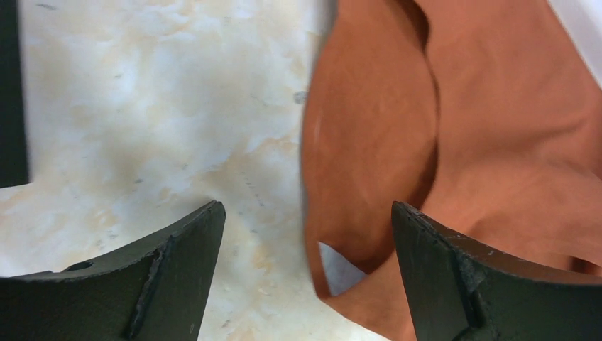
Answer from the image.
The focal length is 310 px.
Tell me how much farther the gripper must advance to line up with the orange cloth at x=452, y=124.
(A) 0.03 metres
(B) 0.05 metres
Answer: B
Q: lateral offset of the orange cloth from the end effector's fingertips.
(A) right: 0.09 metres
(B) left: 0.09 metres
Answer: A
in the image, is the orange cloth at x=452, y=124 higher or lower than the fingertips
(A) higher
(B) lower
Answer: A
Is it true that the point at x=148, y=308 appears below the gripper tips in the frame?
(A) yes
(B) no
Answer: A
